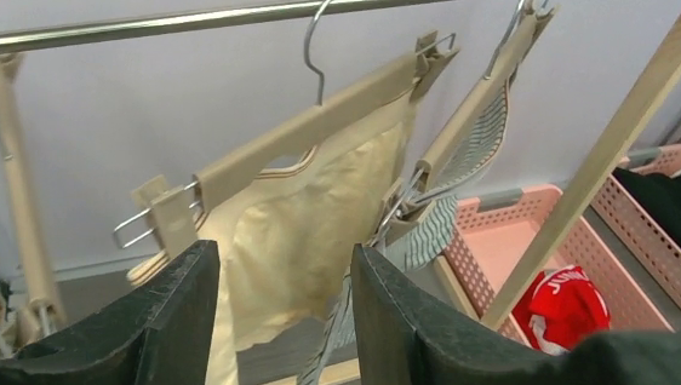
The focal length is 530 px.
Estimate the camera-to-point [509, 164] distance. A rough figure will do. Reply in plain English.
95 centimeters from the camera.
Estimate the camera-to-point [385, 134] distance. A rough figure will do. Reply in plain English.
40 centimeters from the camera.
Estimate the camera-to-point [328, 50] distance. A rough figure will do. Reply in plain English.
65 centimeters from the camera.
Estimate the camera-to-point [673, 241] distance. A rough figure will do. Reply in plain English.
85 centimeters from the camera.
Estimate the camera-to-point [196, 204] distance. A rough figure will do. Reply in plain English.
29 centimeters from the camera.
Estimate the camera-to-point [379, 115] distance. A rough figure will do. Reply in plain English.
38 centimeters from the camera.
